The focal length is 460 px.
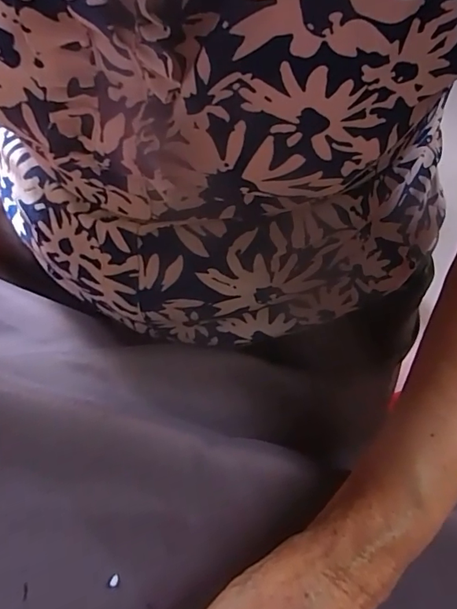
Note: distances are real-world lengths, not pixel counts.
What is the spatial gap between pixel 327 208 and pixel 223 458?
0.15m

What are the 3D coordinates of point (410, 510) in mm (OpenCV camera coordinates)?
(74, 78, 181)

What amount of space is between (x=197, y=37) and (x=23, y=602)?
25.2 cm

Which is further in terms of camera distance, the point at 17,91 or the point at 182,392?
the point at 182,392

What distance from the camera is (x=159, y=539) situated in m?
0.24

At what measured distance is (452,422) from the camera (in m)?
0.19

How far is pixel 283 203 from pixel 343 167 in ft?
0.17

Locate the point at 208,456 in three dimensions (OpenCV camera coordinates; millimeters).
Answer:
(-5, 71, 243)

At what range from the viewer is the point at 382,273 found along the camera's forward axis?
300 millimetres

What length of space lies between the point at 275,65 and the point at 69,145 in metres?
0.10

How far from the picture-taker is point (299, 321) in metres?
0.31

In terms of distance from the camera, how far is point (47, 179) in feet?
0.95

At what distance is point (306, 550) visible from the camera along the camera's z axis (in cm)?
18.6

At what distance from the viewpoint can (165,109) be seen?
18.0 centimetres

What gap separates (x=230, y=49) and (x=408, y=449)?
17.1 cm

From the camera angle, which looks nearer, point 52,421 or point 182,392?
point 52,421

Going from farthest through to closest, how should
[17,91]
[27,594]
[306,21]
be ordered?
[27,594] → [17,91] → [306,21]

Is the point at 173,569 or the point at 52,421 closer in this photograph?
the point at 173,569

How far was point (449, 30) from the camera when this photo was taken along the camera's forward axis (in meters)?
0.15

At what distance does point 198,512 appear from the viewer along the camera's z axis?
23.7 centimetres

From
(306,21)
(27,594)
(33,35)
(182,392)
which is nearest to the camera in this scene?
(306,21)

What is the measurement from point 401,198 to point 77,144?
0.674 ft

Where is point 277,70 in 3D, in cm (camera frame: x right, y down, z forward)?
(2.0, -8.7, 16.0)
